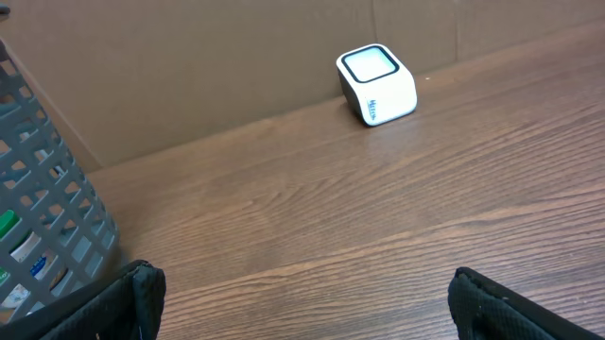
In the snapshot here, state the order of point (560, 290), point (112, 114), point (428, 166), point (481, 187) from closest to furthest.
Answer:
point (560, 290) → point (481, 187) → point (428, 166) → point (112, 114)

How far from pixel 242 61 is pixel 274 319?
47.2 centimetres

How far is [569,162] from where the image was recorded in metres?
0.312

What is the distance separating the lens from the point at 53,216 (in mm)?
271

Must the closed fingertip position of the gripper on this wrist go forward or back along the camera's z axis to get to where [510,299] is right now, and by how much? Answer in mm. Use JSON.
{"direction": "back", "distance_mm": 24}

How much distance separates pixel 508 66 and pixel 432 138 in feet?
0.800

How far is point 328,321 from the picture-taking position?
249 millimetres

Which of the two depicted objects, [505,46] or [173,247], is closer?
[173,247]

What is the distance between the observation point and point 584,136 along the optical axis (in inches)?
13.21

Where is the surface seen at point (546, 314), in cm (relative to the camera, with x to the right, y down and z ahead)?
(5.2, 3.1, 6.5)

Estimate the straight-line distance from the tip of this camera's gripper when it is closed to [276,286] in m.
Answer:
0.211

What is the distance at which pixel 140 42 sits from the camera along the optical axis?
21.92 inches

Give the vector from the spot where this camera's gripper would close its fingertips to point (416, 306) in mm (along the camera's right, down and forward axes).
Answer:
(89, 73, 144)

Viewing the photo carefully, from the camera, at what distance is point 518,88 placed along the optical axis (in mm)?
453

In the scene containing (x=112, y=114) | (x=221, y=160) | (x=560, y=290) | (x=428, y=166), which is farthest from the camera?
(x=112, y=114)

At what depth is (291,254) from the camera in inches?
12.48

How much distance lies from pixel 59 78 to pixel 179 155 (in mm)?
277

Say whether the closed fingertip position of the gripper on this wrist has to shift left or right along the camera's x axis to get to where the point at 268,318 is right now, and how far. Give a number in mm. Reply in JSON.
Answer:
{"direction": "left", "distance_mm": 29}

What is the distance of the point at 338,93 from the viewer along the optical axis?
2.037 ft

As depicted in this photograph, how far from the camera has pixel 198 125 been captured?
25.79 inches

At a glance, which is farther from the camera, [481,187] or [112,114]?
[112,114]

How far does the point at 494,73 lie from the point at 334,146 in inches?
12.13

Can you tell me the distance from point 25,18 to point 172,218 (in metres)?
0.458

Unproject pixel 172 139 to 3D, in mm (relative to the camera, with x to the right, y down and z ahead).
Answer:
(-289, -70, 673)

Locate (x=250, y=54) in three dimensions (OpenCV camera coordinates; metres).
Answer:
(-0.101, -0.219, 0.574)

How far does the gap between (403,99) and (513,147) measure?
0.166 meters

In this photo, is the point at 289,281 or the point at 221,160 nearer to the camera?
the point at 289,281
